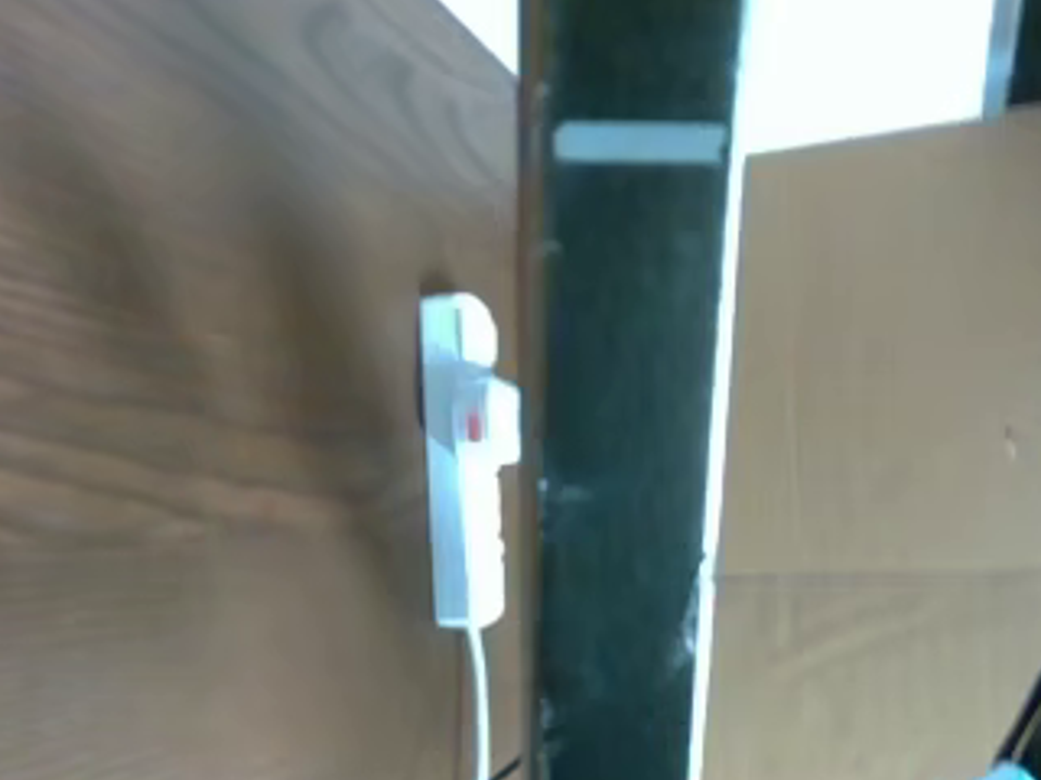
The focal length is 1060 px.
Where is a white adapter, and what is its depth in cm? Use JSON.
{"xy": [470, 401], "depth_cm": 63.3}
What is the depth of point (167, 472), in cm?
43.3
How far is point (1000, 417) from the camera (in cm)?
95.6
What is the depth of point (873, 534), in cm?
99.8
